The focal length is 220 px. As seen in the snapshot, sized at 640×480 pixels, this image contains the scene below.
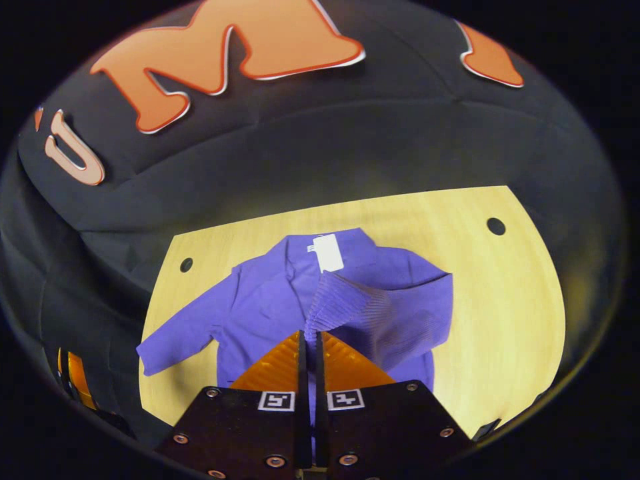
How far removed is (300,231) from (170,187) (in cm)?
34.7

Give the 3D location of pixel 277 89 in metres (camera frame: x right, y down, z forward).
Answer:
(-0.052, -0.232, 0.219)

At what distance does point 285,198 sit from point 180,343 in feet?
1.641

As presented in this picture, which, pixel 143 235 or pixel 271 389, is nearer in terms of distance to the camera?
pixel 271 389

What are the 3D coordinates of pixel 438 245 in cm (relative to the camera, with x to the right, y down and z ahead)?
(26.3, 1.2, 42.5)

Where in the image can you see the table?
(508, 300)

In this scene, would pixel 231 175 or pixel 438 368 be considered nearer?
pixel 438 368

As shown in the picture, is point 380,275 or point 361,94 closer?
point 361,94

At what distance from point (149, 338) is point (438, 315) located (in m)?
0.700

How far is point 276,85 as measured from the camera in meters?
0.210

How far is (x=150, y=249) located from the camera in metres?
0.712

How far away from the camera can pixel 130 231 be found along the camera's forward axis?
0.563 meters

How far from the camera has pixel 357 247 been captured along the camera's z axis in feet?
1.500

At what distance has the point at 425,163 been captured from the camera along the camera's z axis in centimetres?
38.4

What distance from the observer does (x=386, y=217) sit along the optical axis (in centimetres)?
50.5

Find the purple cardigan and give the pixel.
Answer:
(275, 307)

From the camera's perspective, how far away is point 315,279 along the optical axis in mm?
439

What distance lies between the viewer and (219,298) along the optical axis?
0.457 metres
